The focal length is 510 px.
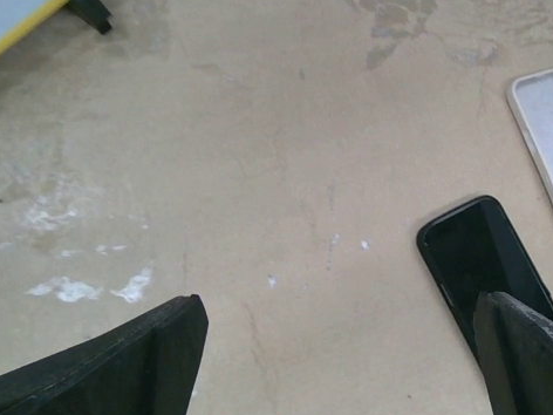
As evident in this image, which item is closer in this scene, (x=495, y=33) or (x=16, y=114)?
(x=16, y=114)

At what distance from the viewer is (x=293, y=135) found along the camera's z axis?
14.71 inches

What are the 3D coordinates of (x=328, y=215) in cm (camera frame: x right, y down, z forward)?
(3.8, 0.6, 36.3)

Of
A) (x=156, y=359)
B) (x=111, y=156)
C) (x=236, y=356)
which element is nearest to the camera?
(x=156, y=359)

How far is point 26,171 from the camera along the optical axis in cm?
35.4

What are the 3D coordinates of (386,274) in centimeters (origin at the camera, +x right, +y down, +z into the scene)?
(7.9, 4.9, 35.6)

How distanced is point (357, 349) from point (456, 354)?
7.4 cm

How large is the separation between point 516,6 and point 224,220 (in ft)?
1.03

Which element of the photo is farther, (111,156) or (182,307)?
(111,156)

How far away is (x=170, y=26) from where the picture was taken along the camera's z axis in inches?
15.15

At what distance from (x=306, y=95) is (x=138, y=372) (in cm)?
30.0

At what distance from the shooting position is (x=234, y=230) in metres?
0.35

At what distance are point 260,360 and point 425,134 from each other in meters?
0.21

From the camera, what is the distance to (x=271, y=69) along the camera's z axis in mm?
384

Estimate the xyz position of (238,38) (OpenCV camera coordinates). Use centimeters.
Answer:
(-2.6, -12.5, 38.7)

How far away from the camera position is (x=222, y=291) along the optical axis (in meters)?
0.35

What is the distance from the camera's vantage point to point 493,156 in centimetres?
38.3

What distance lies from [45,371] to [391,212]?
30.0 centimetres

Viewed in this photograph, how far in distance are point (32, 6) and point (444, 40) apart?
0.29m

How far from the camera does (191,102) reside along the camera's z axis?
14.69 inches

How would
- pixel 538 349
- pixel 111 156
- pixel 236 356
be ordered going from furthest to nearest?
1. pixel 111 156
2. pixel 236 356
3. pixel 538 349

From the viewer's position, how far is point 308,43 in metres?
0.39

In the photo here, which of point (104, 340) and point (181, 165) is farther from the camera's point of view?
point (181, 165)
